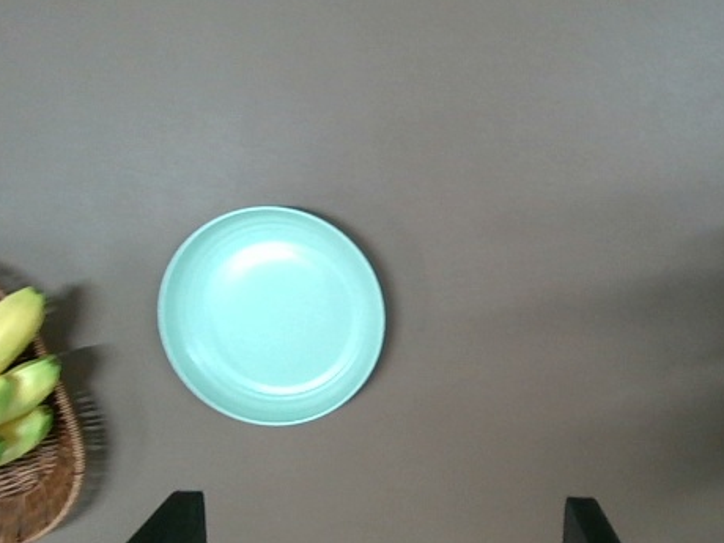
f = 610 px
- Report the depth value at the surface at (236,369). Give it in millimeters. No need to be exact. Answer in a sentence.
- Its depth is about 575 millimeters.
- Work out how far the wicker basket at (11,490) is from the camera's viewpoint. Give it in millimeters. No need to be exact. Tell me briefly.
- Somewhere near 611 millimeters.
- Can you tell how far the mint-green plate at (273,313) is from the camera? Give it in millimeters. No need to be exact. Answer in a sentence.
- It's roughly 566 millimeters from the lens.
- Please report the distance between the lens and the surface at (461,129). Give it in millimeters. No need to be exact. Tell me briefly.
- About 534 millimeters.
